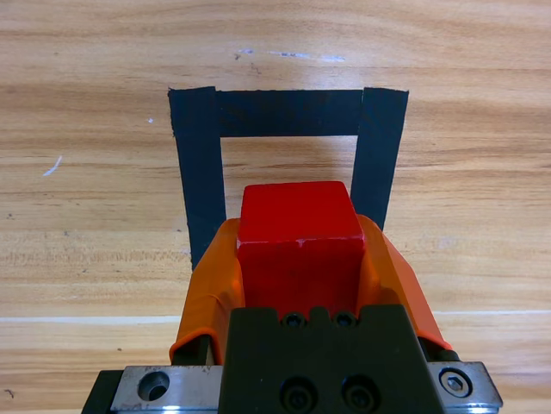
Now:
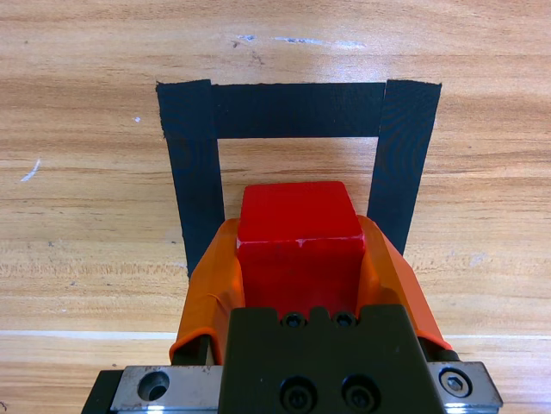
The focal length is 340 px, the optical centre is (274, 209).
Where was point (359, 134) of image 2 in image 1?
[341, 134]
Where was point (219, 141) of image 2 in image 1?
[221, 139]
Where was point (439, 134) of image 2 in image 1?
[408, 133]
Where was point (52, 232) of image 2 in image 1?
[68, 222]
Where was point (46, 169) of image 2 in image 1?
[66, 165]
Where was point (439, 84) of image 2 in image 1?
[407, 92]
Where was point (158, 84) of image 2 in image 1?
[170, 90]
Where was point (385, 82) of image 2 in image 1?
[362, 89]
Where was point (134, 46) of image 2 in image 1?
[150, 57]
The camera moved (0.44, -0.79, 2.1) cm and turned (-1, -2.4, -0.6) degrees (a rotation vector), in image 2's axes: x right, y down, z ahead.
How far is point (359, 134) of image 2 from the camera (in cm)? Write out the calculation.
In image 1: (341, 134)
Lens distortion: small
With the camera's turn undone = (341, 134) rotated by (1, 2.4, 0.6) degrees = (357, 128)
Parallax in y = 128 - 134 = -6 px, too small to triangulate
Depth by eye ~ 13.0 cm
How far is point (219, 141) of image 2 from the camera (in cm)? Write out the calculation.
In image 1: (221, 139)
Lens distortion: small
With the camera's turn undone = (221, 139) rotated by (1, 2.4, 0.6) degrees = (236, 133)
Parallax in x = 236 - 219 = 17 px
Pixels from centre = 236 - 274 = -38 px
Depth = (focal length * move right - pixels from centre * move ahead) / parallax = (340 * 0.44 - (-38) * 2.1) / 17 = (149.6 - (-79.8)) / 17 = 229.4 / 17 = 13.5 cm
